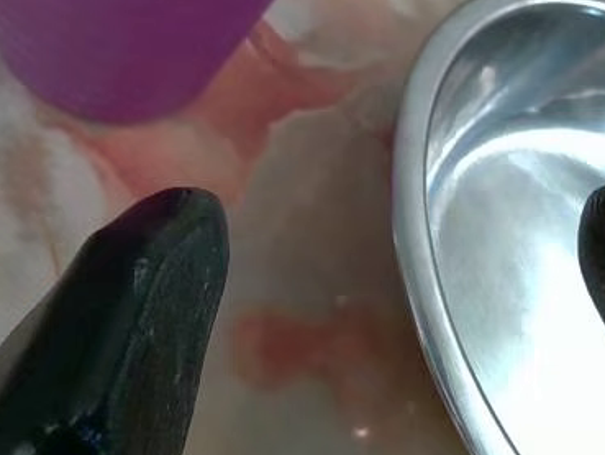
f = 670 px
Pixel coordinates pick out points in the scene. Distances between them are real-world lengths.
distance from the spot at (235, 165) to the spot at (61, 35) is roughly 6.0 cm
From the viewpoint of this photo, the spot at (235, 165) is 17.3 cm away.
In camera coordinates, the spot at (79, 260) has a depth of 7.7 cm.
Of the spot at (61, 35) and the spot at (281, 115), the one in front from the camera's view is the spot at (61, 35).
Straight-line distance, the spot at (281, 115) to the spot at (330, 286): 5.0 cm.
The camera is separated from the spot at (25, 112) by 15.7 cm.
